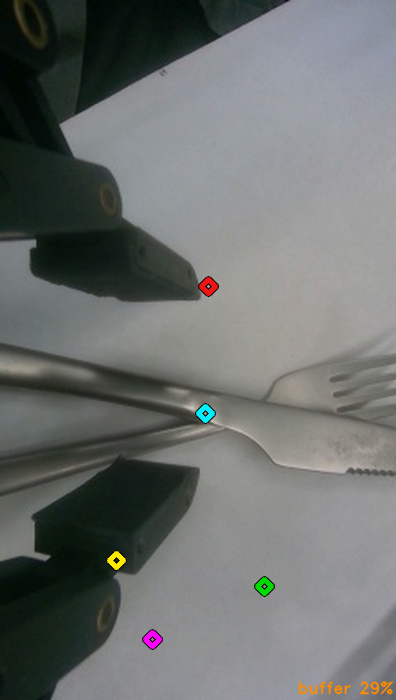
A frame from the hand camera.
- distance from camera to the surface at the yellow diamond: 7 cm.
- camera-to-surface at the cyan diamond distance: 12 cm.
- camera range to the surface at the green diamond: 13 cm.
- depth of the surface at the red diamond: 14 cm.
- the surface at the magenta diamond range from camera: 12 cm.
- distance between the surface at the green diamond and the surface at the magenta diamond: 4 cm.
